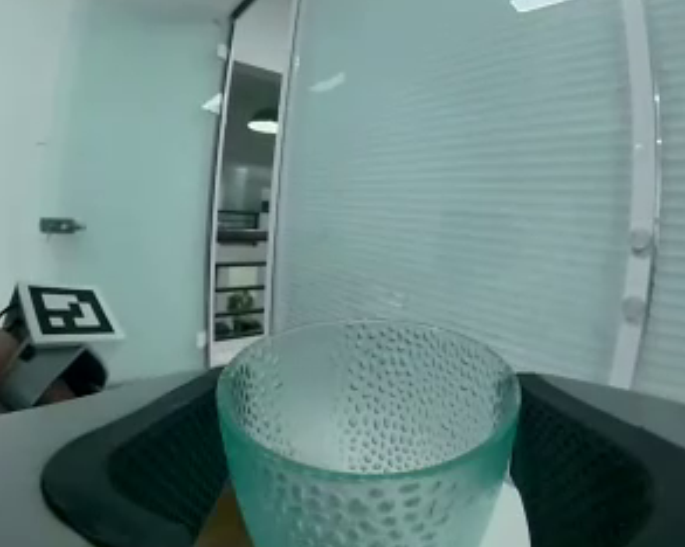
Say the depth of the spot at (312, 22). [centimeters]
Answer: Roughly 101.1 cm.
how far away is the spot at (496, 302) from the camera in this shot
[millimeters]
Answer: Roughly 621 mm.
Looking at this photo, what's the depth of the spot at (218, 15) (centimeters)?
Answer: Roughly 166.3 cm.
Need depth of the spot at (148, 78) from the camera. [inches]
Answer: Roughly 62.1 in.
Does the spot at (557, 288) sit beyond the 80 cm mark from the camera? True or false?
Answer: False.
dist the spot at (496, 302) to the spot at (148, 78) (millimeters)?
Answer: Roughly 1962 mm.
